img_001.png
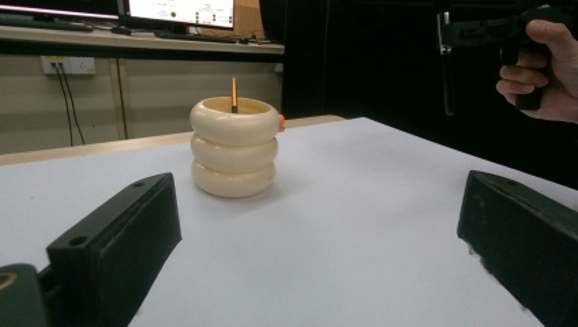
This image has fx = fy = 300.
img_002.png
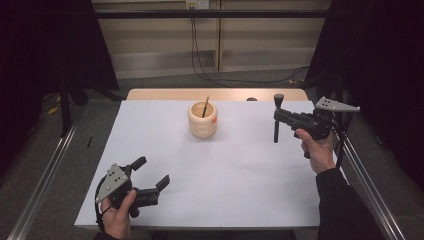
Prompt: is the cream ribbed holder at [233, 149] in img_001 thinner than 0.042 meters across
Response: No

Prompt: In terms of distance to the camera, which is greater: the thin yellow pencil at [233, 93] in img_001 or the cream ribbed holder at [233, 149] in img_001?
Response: The thin yellow pencil

